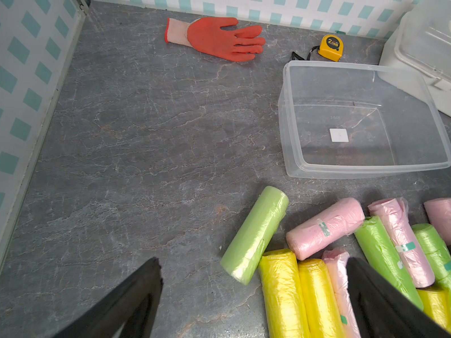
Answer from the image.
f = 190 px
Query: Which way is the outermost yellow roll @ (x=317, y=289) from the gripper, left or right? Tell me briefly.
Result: Relative to the end effector, the outermost yellow roll @ (x=317, y=289) falls on the right.
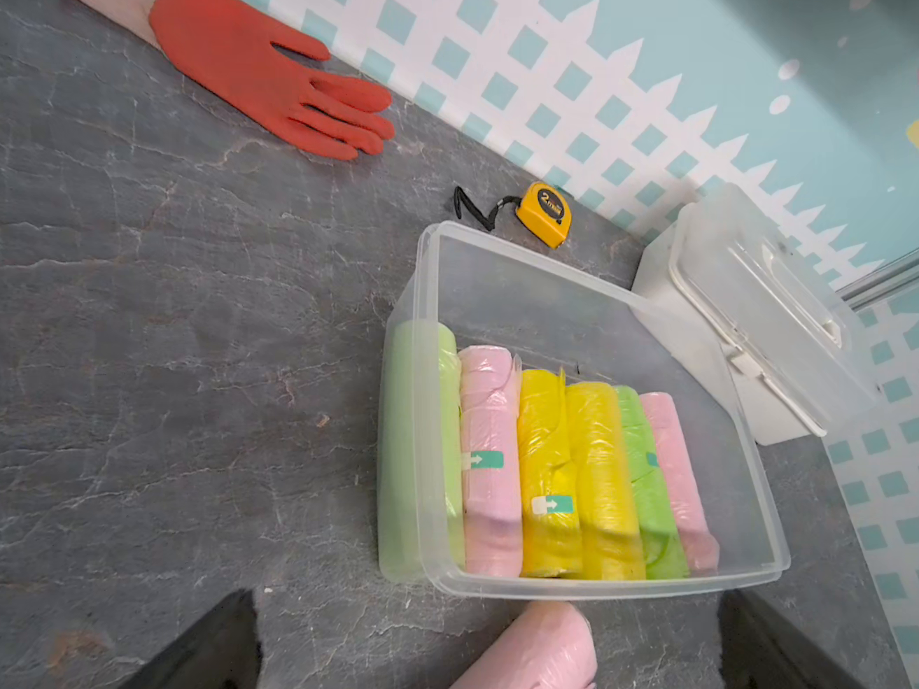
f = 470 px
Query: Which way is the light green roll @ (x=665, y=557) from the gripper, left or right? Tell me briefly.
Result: Relative to the end effector, the light green roll @ (x=665, y=557) falls on the right.
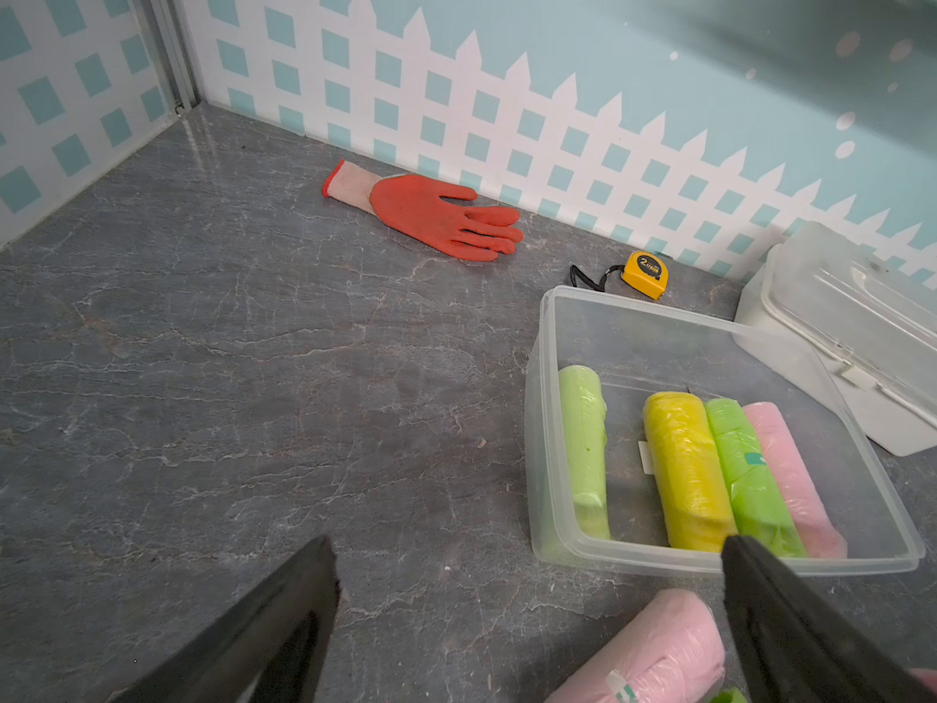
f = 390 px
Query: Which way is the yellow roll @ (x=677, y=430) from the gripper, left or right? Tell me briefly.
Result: Relative to the end effector, the yellow roll @ (x=677, y=430) falls on the right.
